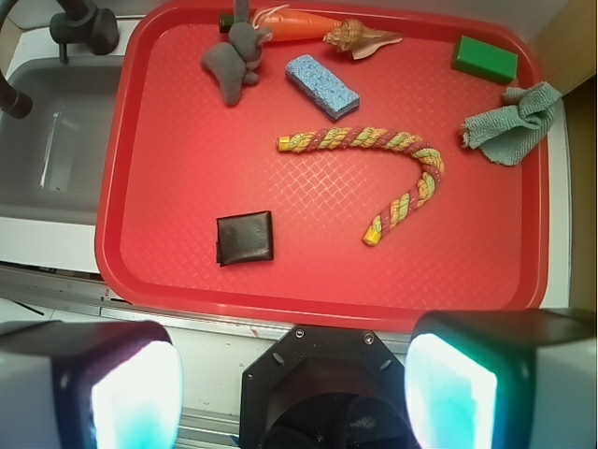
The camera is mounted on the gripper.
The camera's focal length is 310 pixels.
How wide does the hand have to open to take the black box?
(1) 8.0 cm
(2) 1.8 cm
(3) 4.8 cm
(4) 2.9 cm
(3)
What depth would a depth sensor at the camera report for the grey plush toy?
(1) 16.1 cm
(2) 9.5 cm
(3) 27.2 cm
(3)
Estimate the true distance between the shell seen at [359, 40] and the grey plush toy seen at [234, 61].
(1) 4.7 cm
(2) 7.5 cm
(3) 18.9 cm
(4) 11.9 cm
(4)
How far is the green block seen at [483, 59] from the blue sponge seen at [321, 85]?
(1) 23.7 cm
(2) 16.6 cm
(2)
